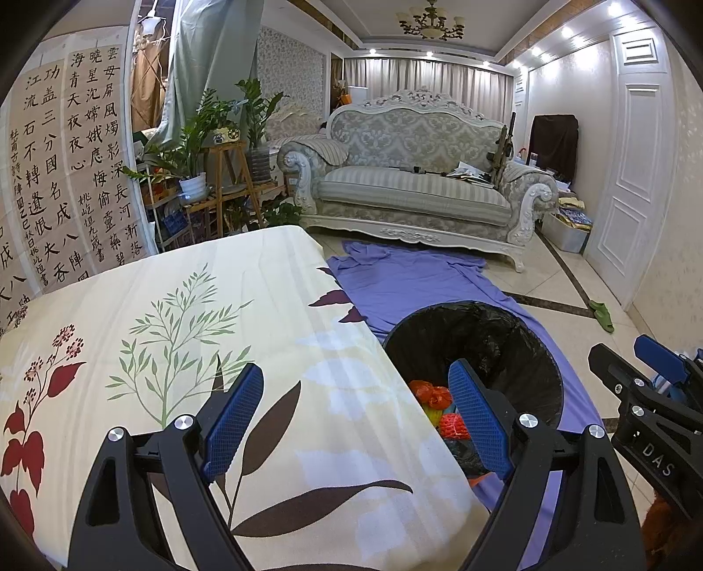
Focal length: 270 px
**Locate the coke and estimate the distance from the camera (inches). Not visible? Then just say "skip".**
skip

**What's the distance to the bin at 475,333 from the camera position? Reply in plain English. Not visible? Then just say "skip".**
Close to 16.4 inches.

**i need the depth for the cream floral cloth at 175,351
Reply in plain English. Not visible? Then just say "skip".**
9.2 inches, roughly.

**Say whether pixel 452,163 sits closer to the lens than pixel 263,277 does.**
Nope.

**What is the depth value of pixel 337,315? Reply in plain English.**
That's 11.3 inches.

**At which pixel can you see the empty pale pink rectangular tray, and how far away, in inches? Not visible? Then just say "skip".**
skip

